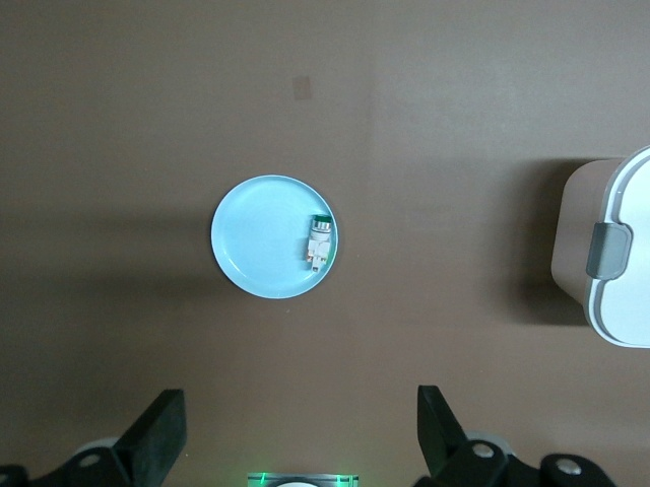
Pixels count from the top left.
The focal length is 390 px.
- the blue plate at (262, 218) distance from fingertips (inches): 17
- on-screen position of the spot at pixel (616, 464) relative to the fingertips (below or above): below
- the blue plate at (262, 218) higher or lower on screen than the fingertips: higher
